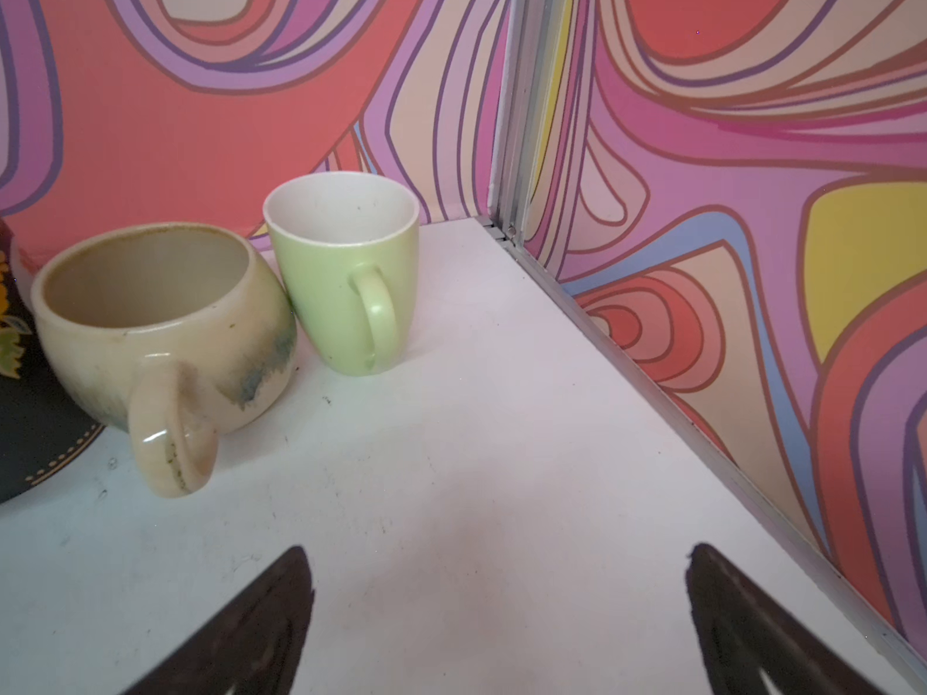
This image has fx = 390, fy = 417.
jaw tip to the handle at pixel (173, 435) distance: 0.133 metres
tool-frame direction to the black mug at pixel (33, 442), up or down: down
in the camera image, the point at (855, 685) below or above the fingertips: below
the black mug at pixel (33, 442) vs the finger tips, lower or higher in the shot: higher
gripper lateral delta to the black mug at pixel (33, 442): 0.214 metres to the left
